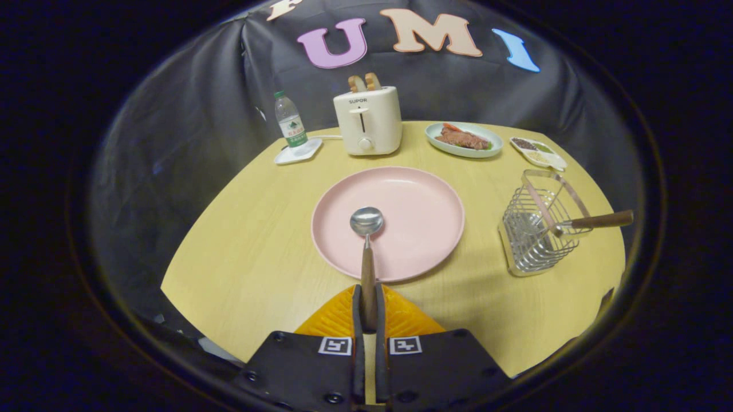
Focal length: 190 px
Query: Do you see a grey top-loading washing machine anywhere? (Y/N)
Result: N
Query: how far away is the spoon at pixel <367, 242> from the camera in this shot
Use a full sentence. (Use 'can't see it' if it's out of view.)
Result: The distance between the lens and the spoon at pixel <367, 242> is 21.3 centimeters.
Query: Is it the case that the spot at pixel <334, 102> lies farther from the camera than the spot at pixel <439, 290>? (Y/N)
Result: Y
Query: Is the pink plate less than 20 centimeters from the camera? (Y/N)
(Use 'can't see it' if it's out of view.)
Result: N
